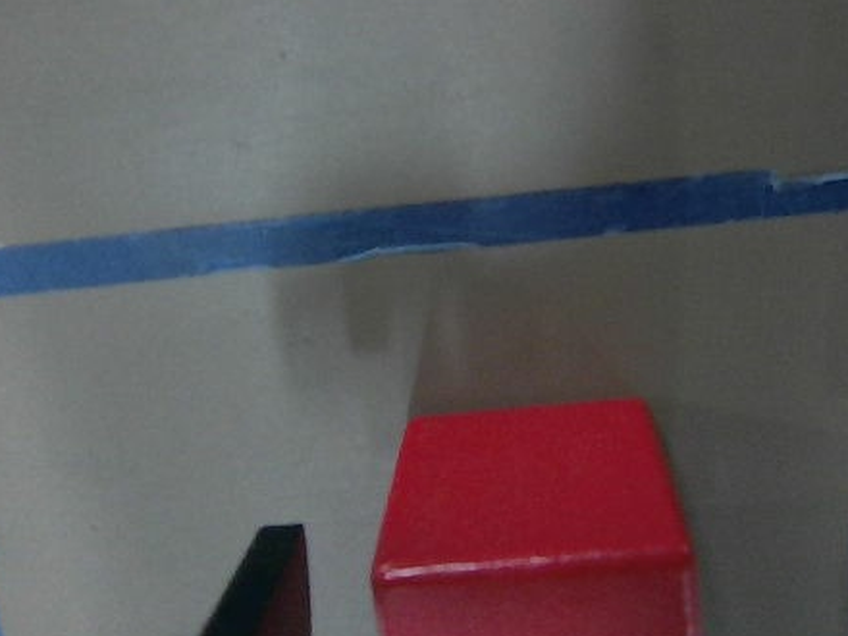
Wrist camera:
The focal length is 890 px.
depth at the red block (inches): 5.5
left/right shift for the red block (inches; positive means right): -0.3
